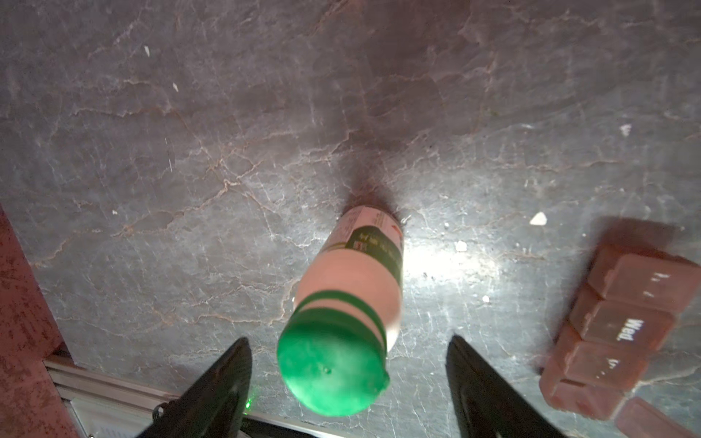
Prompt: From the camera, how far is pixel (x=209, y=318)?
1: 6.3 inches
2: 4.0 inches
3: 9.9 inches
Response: 3

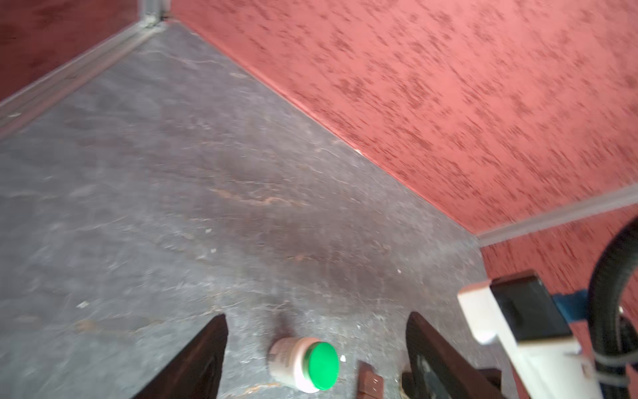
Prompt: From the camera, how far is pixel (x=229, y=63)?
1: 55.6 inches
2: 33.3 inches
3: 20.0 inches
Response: 3

